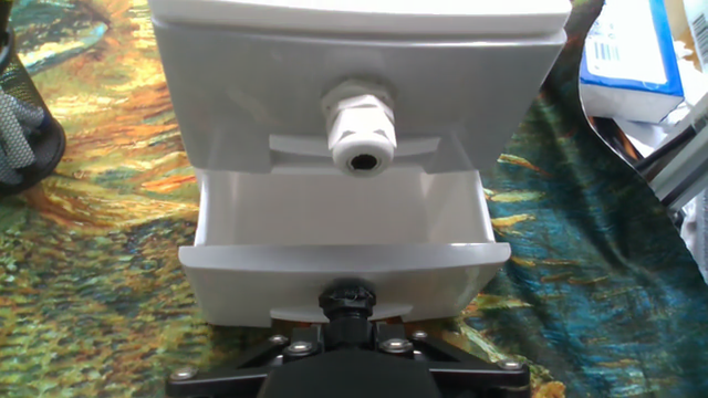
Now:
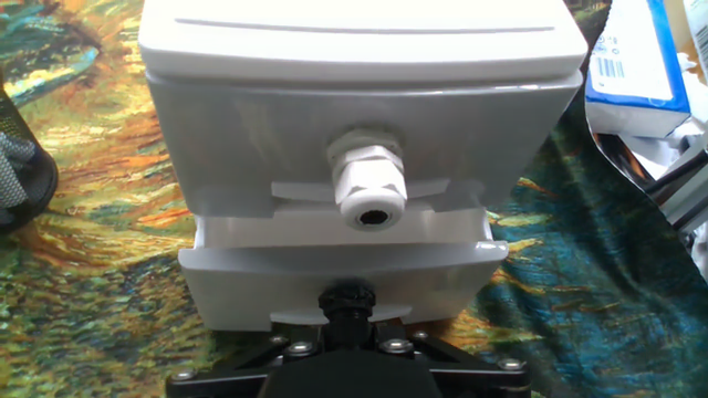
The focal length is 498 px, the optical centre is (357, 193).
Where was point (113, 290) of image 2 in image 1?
[116, 249]
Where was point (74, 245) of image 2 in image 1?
[80, 207]
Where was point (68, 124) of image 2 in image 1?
[76, 93]
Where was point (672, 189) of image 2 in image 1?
[661, 165]
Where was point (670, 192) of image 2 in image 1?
[659, 168]
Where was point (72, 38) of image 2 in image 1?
[82, 13]
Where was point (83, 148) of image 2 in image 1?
[90, 117]
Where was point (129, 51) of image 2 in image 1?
[137, 27]
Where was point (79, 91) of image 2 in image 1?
[87, 63]
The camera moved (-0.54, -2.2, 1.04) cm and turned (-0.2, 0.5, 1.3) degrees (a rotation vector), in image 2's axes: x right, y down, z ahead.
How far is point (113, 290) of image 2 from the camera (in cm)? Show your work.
Same point in image 1: (116, 249)
Lens distortion: small
With the camera's turn undone = (116, 249) rotated by (0.2, -0.5, -1.3) degrees = (112, 253)
Disparity in y = 253 - 290 = -37 px
Pixels from centre = 253 - 193 = 60 px
Depth = (focal length * move down - pixels from centre * move ahead) / disparity = (498 * (-2.2) - 60 * 1.04) / (-37) = (-1095.6 - 62.4) / (-37) = -1158 / (-37) = 31.3 cm
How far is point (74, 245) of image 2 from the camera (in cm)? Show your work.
Same point in image 1: (80, 207)
Lens distortion: small
With the camera's turn undone = (80, 207) rotated by (0.2, -0.5, -1.3) degrees = (75, 212)
Disparity in y = 212 - 245 = -33 px
Pixels from centre = 212 - 193 = 19 px
Depth = (focal length * move down - pixels from centre * move ahead) / disparity = (498 * (-2.2) - 19 * 1.04) / (-33) = (-1095.6 - 19.76) / (-33) = -1115.36 / (-33) = 33.8 cm
